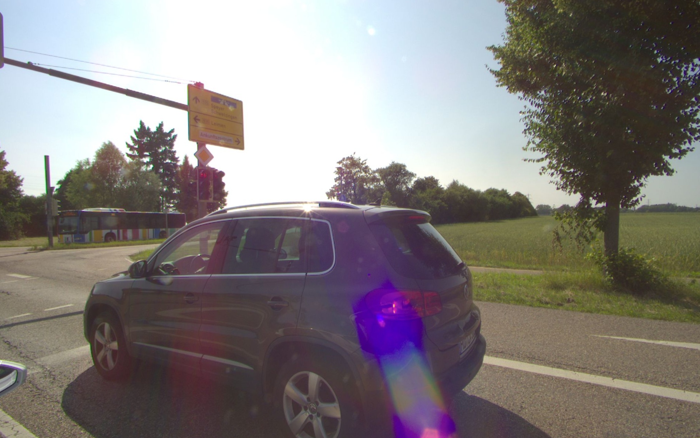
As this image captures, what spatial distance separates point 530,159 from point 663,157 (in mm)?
2568

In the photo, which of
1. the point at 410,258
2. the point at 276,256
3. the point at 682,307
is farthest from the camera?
the point at 682,307

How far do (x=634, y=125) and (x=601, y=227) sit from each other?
218cm

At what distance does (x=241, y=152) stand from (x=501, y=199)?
7503cm

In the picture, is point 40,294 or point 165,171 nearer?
point 40,294

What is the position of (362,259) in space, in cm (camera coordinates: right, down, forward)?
(8, 25, 232)

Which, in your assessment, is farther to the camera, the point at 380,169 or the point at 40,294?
the point at 380,169

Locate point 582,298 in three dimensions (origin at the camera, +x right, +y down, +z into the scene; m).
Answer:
(4.72, 1.56, 7.37)

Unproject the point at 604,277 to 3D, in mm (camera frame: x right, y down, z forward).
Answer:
(5700, 1268, 8142)

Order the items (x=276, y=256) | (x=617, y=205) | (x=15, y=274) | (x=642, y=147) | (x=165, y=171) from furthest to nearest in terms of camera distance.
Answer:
(x=165, y=171)
(x=15, y=274)
(x=617, y=205)
(x=642, y=147)
(x=276, y=256)

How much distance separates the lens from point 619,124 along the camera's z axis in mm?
7142

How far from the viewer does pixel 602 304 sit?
7.12 m

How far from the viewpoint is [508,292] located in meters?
7.95

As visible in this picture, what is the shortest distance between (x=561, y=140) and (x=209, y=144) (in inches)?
532

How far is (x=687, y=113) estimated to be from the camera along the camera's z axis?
7319 millimetres

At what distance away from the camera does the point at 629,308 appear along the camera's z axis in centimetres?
650

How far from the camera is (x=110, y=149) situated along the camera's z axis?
145 ft

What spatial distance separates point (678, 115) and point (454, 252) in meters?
7.13

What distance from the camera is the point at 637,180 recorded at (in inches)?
329

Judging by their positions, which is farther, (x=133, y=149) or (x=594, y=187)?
(x=133, y=149)

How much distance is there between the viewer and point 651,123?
780cm

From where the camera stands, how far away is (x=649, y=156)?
719cm

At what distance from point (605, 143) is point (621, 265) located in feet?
8.46
